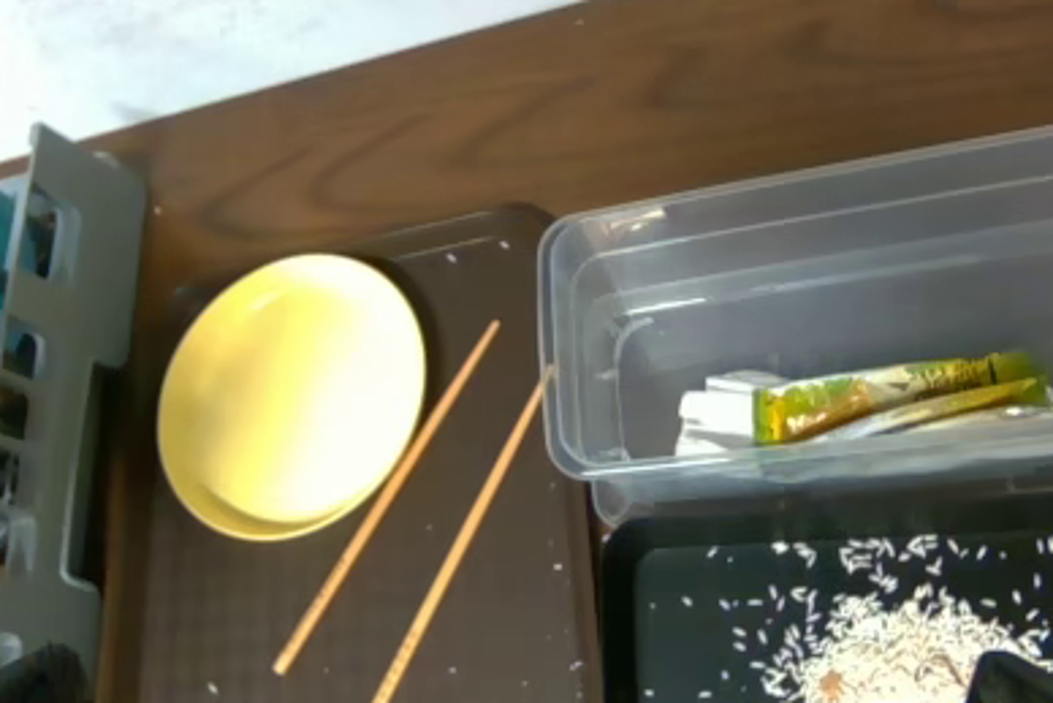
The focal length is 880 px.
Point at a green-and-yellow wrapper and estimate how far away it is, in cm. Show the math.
Location: (804, 408)
Opposite edges: (757, 419), (1036, 363)
Size in pixels = sqrt((1036 - 757)^2 + (419 - 363)^2) = 285 px
Real size: about 12.9 cm
Distance from the camera = focal length * real size / size in pixels = 880 * 12.9 / 285 = 39.8 cm
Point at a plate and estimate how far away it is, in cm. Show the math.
Location: (297, 370)
Opposite edges: (184, 504), (397, 291)
Size in pixels = sqrt((397 - 184)^2 + (504 - 291)^2) = 301 px
Real size: about 18.7 cm
Distance from the camera = focal length * real size / size in pixels = 880 * 18.7 / 301 = 54.7 cm
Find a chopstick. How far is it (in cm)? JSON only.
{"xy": [454, 389], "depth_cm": 52.8}
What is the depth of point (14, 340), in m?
0.53
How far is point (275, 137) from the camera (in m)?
0.65
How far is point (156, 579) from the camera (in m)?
0.55
